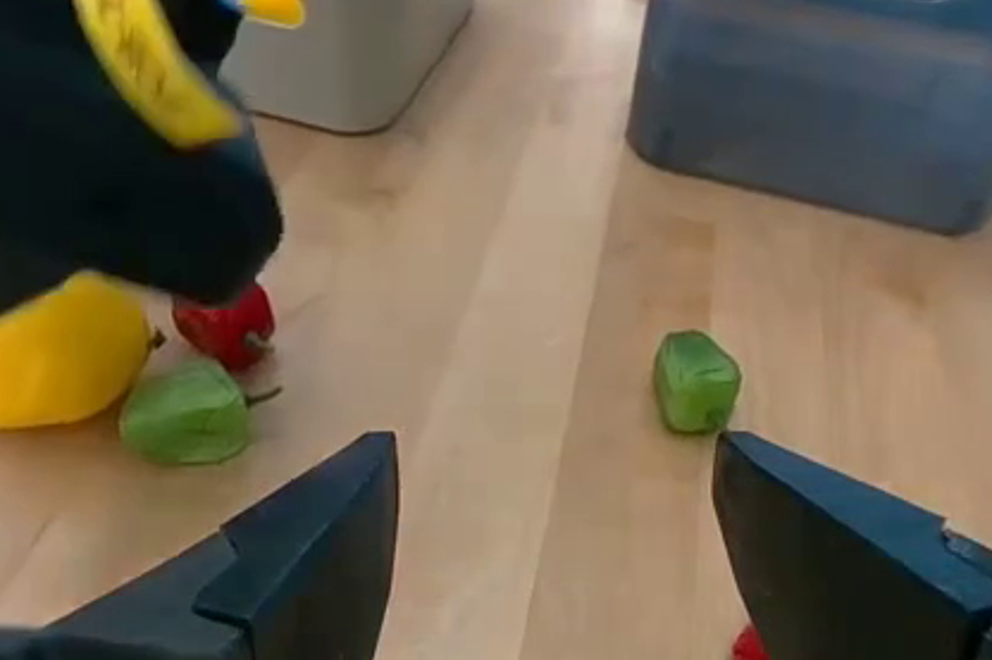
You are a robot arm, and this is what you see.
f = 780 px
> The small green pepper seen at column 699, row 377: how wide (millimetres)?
29 mm
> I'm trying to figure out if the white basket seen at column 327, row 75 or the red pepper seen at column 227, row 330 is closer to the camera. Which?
The red pepper
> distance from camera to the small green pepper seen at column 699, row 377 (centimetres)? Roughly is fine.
26 cm
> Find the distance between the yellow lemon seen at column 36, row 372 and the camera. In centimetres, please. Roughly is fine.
22 cm
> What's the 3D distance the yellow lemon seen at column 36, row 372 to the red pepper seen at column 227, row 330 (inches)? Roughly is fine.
2 in
